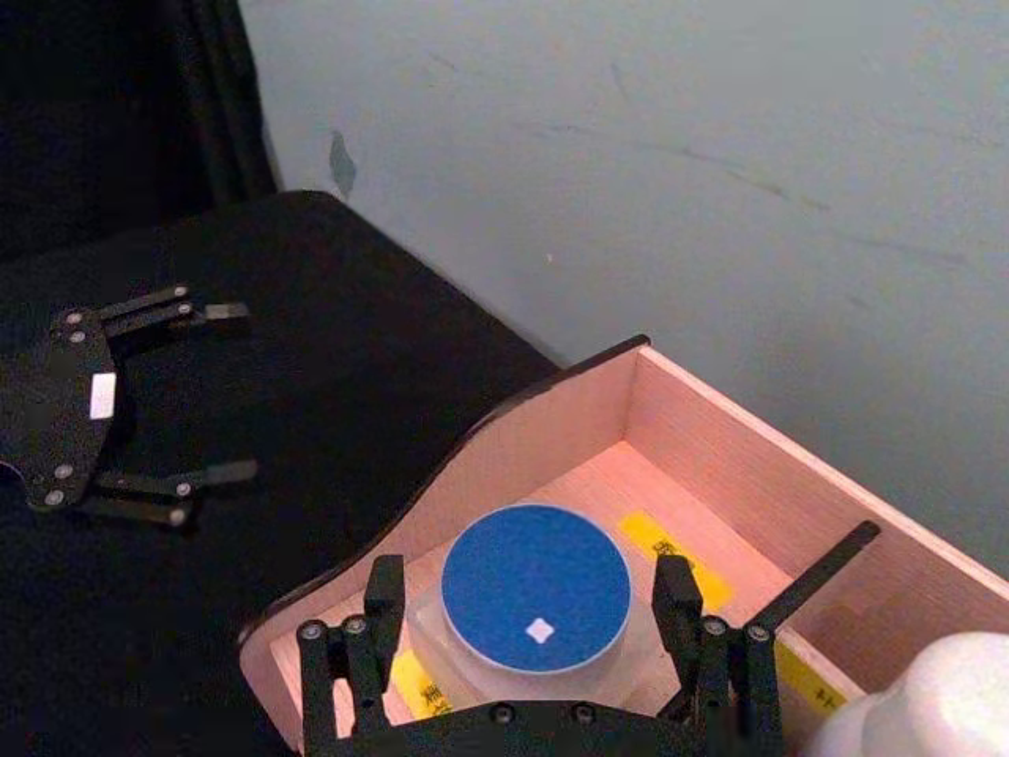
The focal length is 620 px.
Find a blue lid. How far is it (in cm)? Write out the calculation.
Pixel: (536, 570)
Edges: (440, 589), (631, 589)
Apparent size = 631 − 440 = 191 px
True size ≈ 5.2 cm
Distance from the camera = focal length × true size ÷ apparent size = 620 × 5.2 ÷ 191 = 16.9 cm
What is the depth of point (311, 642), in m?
0.131
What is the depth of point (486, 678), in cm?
15.7
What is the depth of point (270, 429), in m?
0.419
